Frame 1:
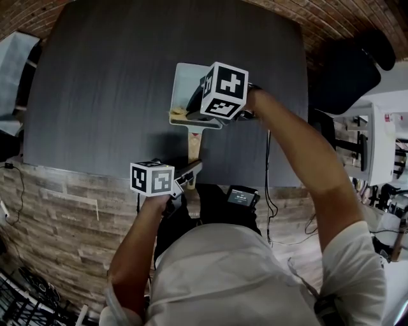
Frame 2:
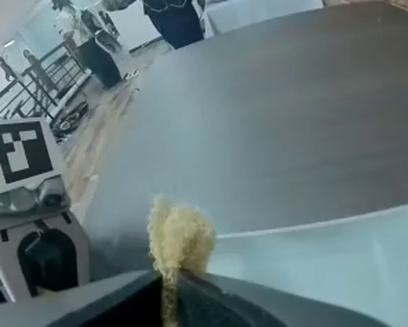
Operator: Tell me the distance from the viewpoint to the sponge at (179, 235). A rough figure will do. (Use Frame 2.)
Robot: 9 centimeters
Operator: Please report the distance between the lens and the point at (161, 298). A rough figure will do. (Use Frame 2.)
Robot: 8 centimeters
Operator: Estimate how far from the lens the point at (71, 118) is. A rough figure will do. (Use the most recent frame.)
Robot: 256 centimeters
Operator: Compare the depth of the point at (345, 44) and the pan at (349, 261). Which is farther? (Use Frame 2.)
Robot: The point at (345, 44)
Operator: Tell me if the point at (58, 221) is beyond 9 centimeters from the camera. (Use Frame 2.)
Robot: Yes
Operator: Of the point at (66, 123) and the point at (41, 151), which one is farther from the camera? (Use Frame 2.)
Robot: The point at (66, 123)
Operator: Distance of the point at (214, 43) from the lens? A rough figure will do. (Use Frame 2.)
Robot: 56 centimeters
